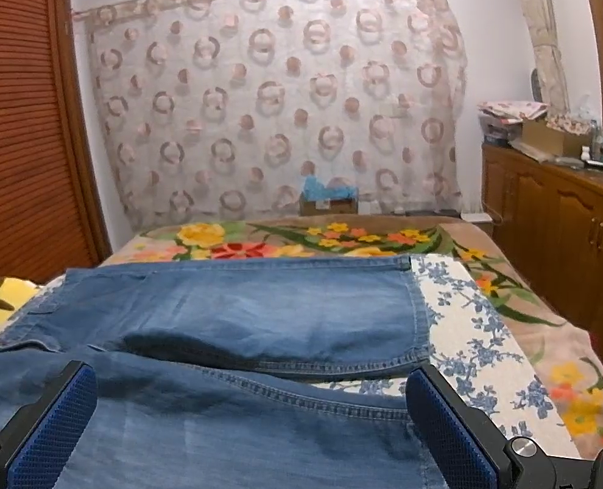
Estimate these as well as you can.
Can you see whether pixel column 478, row 208 or pixel column 388, row 338 is farther from the camera? -> pixel column 478, row 208
Depth-wise, which is further back, pixel column 529, row 283 or pixel column 410, row 154? -> pixel column 410, row 154
Pixel column 529, row 283 is how far from pixel column 457, row 46, in feet? -> ~4.6ft
